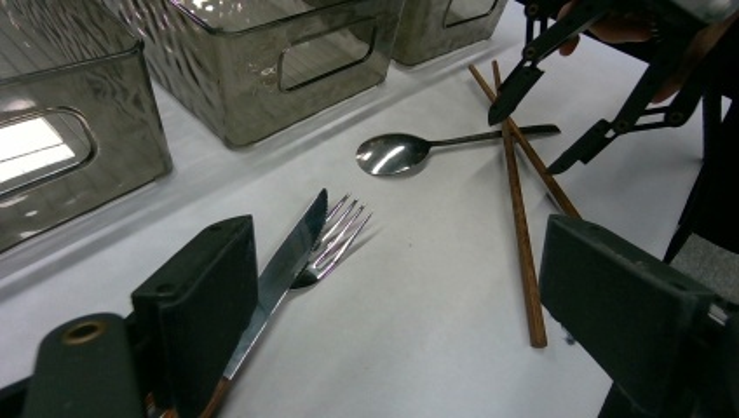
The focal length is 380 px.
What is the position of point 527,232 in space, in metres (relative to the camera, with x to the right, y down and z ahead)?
(0.096, 0.015, 0.227)

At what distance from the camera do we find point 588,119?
33.8 centimetres

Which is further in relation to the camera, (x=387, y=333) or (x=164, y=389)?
(x=387, y=333)

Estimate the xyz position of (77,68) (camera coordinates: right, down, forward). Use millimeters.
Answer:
(-112, -54, 144)

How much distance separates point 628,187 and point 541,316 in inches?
6.32

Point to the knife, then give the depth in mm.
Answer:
(284, 269), 181 mm

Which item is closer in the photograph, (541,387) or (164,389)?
(164,389)

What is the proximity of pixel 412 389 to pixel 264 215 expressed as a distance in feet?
0.382

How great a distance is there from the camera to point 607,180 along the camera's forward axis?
287 millimetres

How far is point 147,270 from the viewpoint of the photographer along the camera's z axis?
0.579ft

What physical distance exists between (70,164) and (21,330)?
7.1cm

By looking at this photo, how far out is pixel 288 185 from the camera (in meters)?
0.226

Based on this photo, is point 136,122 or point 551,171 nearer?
point 136,122

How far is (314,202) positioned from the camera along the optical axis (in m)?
0.208

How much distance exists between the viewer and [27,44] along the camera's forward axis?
260 millimetres

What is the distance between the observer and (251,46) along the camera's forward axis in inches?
7.47

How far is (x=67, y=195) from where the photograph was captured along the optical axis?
0.569ft

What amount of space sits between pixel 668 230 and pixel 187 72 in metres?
0.332
